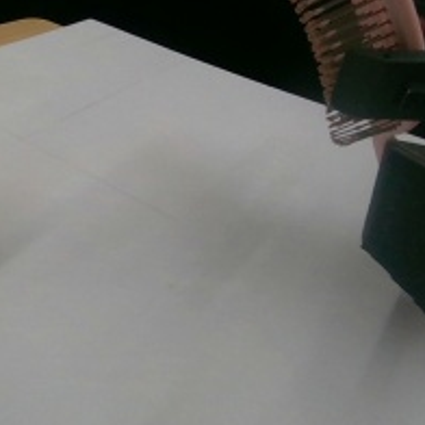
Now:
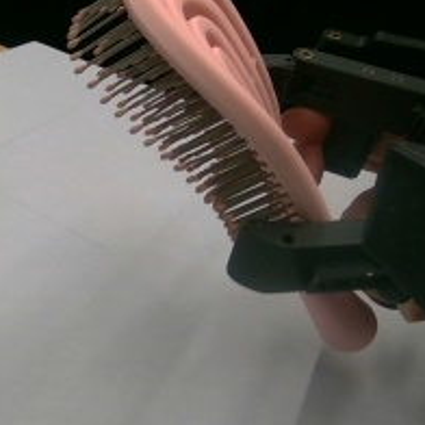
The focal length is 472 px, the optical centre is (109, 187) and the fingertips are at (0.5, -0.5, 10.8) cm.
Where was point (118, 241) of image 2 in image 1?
[187, 211]
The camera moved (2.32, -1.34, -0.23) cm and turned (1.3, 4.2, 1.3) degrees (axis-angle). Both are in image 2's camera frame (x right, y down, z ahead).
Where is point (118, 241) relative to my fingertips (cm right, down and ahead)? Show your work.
Same point in image 1: (187, 211)
Lens distortion: small
With the camera's turn undone = (187, 211) rotated by (-1.3, -4.2, -1.3) degrees = (153, 220)
Shift in x = 153 - 118 = 35 px
Pixels from centre = 153 - 109 = 44 px
Depth = (focal length * move right - pixels from centre * move ahead) / shift = (472 * 2.32 - 44 * (-0.23)) / 35 = (1095.04 - (-10.12)) / 35 = 1105.16 / 35 = 31.6 cm
Right of the camera = (x - centre x) * depth / focal length = (118 - 109) * 31.6 / 472 = 0.6 cm
Down from the camera = (y - centre y) * depth / focal length = (241 - 187) * 31.6 / 472 = 3.6 cm
From the fingertips = (right, down, depth) - fingertips = (0.6, 3.6, 31.6) - (0.5, -0.5, 10.8) = (0.1, 4.1, 20.8) cm
Between the fingers? no
